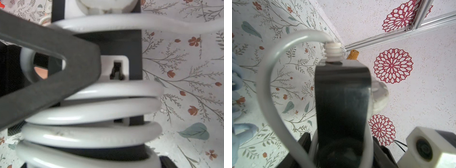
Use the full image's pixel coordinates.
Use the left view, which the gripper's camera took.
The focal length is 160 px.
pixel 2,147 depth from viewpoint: 29.5 cm
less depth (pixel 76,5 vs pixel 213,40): Pixel 76,5
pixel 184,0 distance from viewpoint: 28.9 cm
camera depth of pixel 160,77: 25.3 cm
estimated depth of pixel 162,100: 24.0 cm
